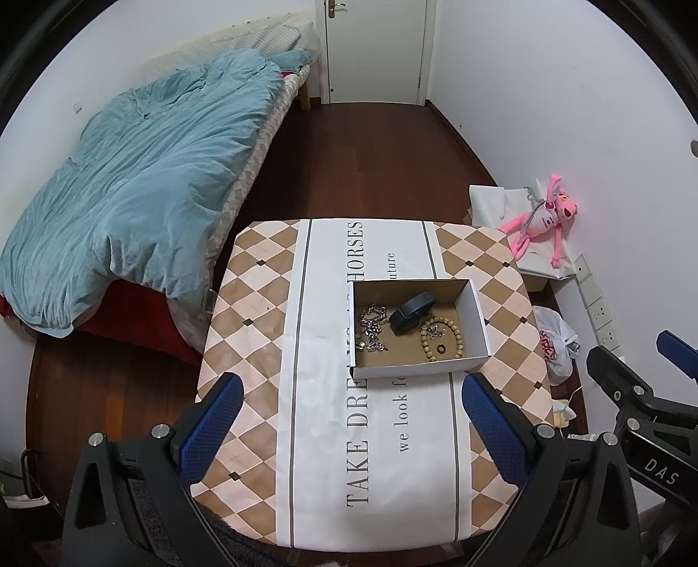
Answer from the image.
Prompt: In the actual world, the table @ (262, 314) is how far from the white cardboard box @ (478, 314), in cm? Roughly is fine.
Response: 32 cm.

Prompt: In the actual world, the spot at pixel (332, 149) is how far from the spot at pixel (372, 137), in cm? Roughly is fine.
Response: 32 cm.

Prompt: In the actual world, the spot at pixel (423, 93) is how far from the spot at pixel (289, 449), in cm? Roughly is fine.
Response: 262 cm.

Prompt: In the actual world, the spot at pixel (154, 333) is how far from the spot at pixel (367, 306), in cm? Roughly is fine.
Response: 51 cm.

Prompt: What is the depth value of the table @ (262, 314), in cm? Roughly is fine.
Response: 41 cm.

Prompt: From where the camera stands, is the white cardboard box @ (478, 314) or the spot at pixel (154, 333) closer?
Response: The white cardboard box @ (478, 314).

